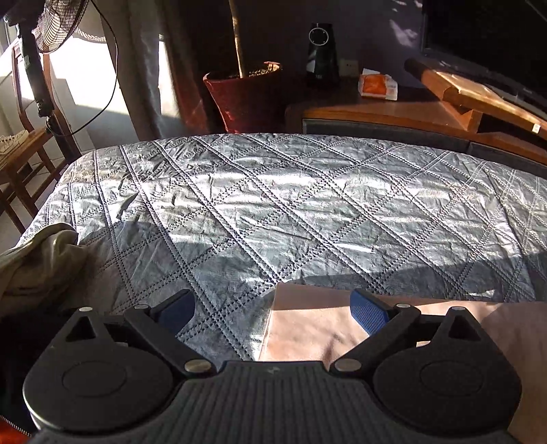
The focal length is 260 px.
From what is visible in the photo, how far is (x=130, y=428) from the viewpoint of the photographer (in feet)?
0.116

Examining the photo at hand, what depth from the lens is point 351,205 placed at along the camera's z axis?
0.219m

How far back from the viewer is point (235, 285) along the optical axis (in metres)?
0.178

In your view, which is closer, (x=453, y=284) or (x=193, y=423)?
(x=193, y=423)

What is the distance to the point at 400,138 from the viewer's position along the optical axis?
648 mm

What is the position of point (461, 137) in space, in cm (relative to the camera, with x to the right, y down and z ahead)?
(59.7, -30.0, 59.6)

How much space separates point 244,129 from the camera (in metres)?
0.750

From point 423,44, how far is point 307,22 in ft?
1.432

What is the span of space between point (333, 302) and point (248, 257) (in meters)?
0.072

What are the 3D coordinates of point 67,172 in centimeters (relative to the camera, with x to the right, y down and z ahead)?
(-37.5, -10.9, 34.4)

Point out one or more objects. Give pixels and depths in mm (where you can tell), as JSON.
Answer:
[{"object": "bare grey quilt", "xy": [274, 205], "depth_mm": 226}, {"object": "red plant pot", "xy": [246, 96], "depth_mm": 656}, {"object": "wooden cabinet", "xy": [392, 112], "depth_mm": 644}, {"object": "pink cloth", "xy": [307, 327], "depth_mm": 152}, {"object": "olive garment", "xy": [38, 263]}]

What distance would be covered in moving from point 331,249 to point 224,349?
0.107m

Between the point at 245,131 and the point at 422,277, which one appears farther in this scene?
the point at 245,131

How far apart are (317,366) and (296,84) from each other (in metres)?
0.930

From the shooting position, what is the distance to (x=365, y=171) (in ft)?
0.793

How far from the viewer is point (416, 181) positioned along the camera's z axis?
228 mm

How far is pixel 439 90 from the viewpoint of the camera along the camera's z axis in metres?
0.549

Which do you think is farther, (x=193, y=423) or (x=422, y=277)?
(x=422, y=277)
